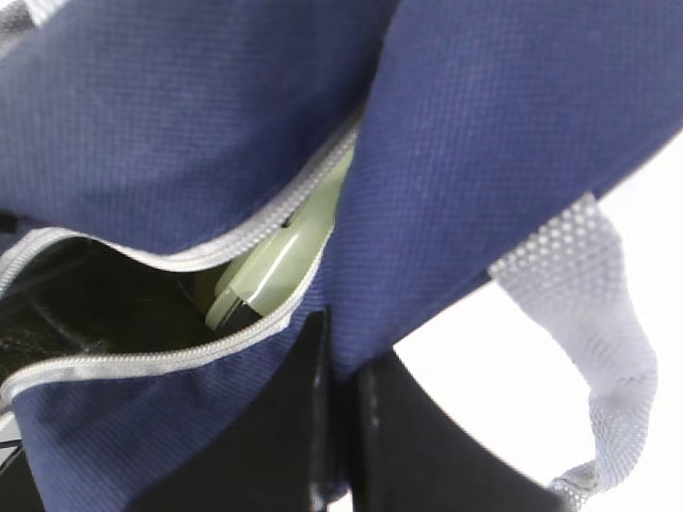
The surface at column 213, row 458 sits 6.6 cm from the camera.
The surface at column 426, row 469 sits 6.3 cm from the camera.
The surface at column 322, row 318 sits 11.0 cm from the camera.
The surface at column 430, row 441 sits 7.0 cm from the camera.
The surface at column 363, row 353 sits 9.5 cm from the camera.
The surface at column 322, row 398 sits 8.5 cm from the camera.
